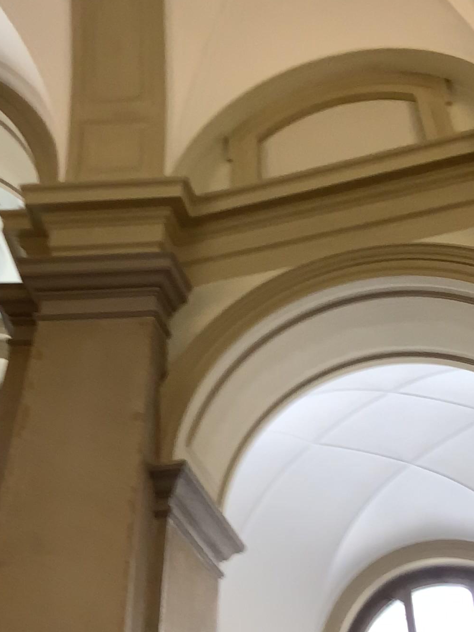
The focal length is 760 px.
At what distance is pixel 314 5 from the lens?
443cm

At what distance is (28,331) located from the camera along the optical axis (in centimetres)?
354

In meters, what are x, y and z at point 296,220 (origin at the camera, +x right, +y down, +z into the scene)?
(0.30, -0.47, 3.81)

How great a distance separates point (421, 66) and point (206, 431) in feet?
7.48

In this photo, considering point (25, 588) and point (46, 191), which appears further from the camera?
point (46, 191)

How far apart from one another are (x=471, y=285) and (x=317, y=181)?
968 millimetres

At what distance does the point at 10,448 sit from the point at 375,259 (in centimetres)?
181

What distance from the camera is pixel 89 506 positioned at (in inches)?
113

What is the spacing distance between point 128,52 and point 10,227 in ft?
4.09

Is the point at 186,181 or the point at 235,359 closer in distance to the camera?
the point at 235,359

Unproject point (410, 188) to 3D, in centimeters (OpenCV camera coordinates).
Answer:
(84, -62, 371)

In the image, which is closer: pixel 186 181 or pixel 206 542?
pixel 206 542

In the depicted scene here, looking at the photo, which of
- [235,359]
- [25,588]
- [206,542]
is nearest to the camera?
[25,588]

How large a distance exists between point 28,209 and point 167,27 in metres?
1.37

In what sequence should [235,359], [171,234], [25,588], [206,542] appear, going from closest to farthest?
[25,588] → [206,542] → [235,359] → [171,234]

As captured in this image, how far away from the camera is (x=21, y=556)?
2.77 m

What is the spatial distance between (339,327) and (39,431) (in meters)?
1.51

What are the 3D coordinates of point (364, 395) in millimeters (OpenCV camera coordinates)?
(786, 491, 4667)

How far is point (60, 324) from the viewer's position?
3.50 meters

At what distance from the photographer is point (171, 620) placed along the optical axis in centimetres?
295

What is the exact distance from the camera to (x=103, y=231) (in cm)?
385

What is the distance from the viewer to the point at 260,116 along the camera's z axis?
4462mm

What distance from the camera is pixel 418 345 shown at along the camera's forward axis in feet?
12.3
